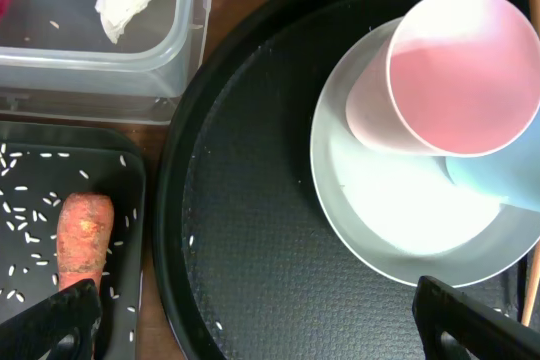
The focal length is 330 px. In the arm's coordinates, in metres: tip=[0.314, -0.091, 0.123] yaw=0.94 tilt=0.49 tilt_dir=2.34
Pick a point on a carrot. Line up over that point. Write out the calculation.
Carrot: at (84, 240)
Spot straight below the gripper: (240, 233)
Offset right in the image ≈ -0.093 m
Offset up in the image ≈ 0.000 m
Image right, in the arm's axes = (cos(yaw), sin(yaw)) = (cos(0.94), sin(0.94)) = (0.590, 0.808)
Image up, in the arm's axes = (-sin(yaw), cos(yaw)) = (-0.808, 0.590)
Move = offset right · image right + offset up · image up = -0.093 · (0.590, 0.808) + 0.000 · (-0.808, 0.590) = (-0.055, -0.075) m
Goal = tip + move = (0.314, -0.091) + (-0.055, -0.075) = (0.259, -0.166) m
Length of the move = √((-0.055)² + (-0.075)²) = 0.093 m
Lined up already (within 0.02 m)? 0.093 ≥ 0.02, so no
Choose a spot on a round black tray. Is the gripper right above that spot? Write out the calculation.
Round black tray: at (240, 201)
Spot straight below the gripper: (240, 233)
Offset right in the image ≈ 0.000 m
Offset up in the image ≈ 0.022 m
Image right, in the arm's axes = (cos(yaw), sin(yaw)) = (cos(0.94), sin(0.94)) = (0.590, 0.808)
Image up, in the arm's axes = (-sin(yaw), cos(yaw)) = (-0.808, 0.590)
Move = offset right · image right + offset up · image up = 0.000 · (0.590, 0.808) + 0.022 · (-0.808, 0.590) = (-0.018, 0.013) m
Goal = tip + move = (0.314, -0.091) + (-0.018, 0.013) = (0.296, -0.078) m
Length of the move = √((-0.018)² + 0.013²) = 0.022 m
Lined up (within 0.02 m)? 0.022 ≥ 0.02, so no
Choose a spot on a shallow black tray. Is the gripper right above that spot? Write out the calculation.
Shallow black tray: at (130, 230)
Spot straight below the gripper: (240, 233)
Offset right in the image ≈ -0.075 m
Offset up in the image ≈ 0.002 m
Image right, in the arm's axes = (cos(yaw), sin(yaw)) = (cos(0.94), sin(0.94)) = (0.590, 0.808)
Image up, in the arm's axes = (-sin(yaw), cos(yaw)) = (-0.808, 0.590)
Move = offset right · image right + offset up · image up = -0.075 · (0.590, 0.808) + 0.002 · (-0.808, 0.590) = (-0.046, -0.059) m
Goal = tip + move = (0.314, -0.091) + (-0.046, -0.059) = (0.268, -0.150) m
Length of the move = √((-0.046)² + (-0.059)²) = 0.075 m
Lined up (within 0.02 m)? 0.075 ≥ 0.02, so no
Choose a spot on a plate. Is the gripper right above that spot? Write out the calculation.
Plate: at (409, 230)
Spot straight below the gripper: (240, 233)
Offset right in the image ≈ 0.124 m
Offset up in the image ≈ 0.003 m
Image right, in the arm's axes = (cos(yaw), sin(yaw)) = (cos(0.94), sin(0.94)) = (0.590, 0.808)
Image up, in the arm's axes = (-sin(yaw), cos(yaw)) = (-0.808, 0.590)
Move = offset right · image right + offset up · image up = 0.124 · (0.590, 0.808) + 0.003 · (-0.808, 0.590) = (0.071, 0.102) m
Goal = tip + move = (0.314, -0.091) + (0.071, 0.102) = (0.385, 0.011) m
Length of the move = √(0.071² + 0.102²) = 0.124 m
Lined up (within 0.02 m)? 0.124 ≥ 0.02, so no
